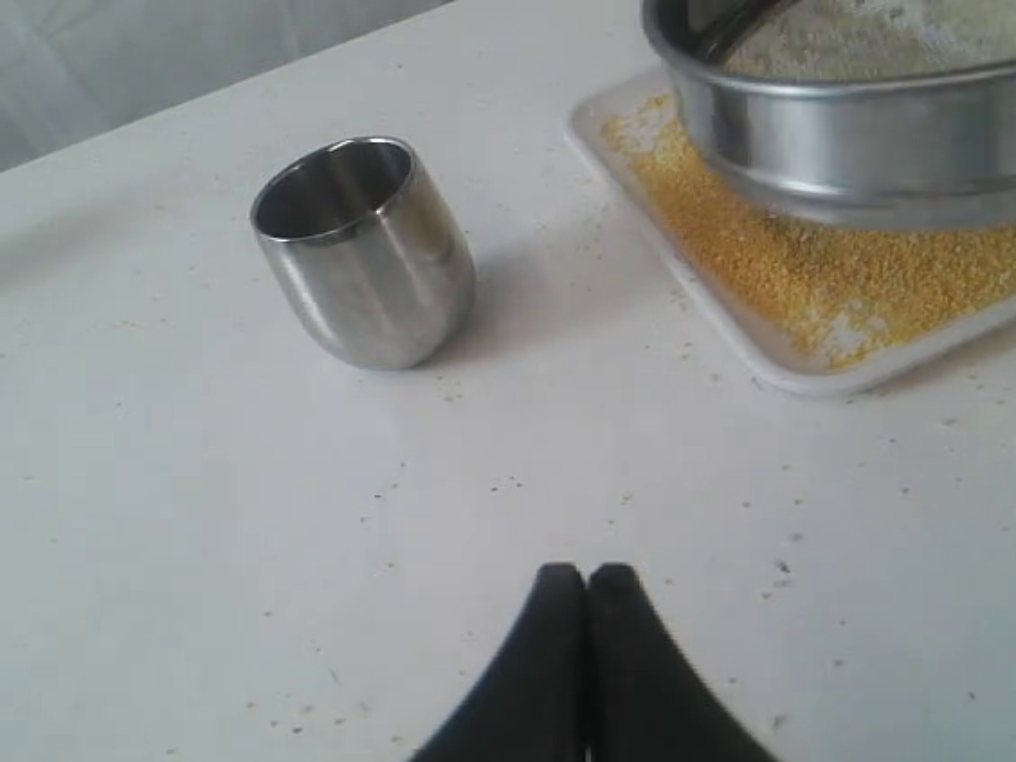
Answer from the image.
### Would the steel cup make it through a 4.2 cm-wide passage?
A: Yes
B: No
B

### Which is nearer to the camera, would you say: the steel cup or the sieve?
A: the steel cup
B: the sieve
B

